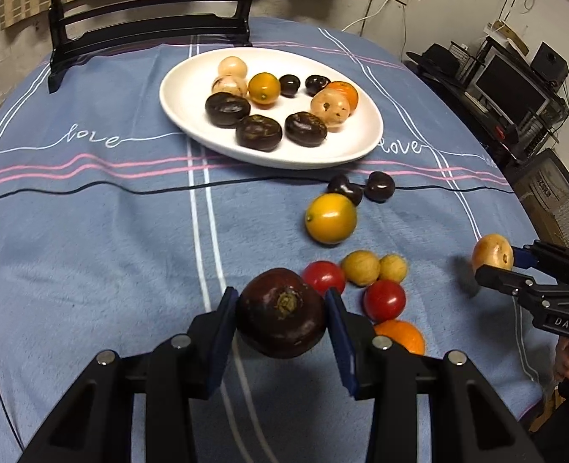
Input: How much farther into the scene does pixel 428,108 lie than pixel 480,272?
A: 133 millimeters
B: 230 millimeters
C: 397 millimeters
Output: B
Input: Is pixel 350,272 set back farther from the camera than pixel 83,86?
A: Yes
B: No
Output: B
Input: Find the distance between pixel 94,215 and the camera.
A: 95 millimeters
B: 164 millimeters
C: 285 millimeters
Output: B
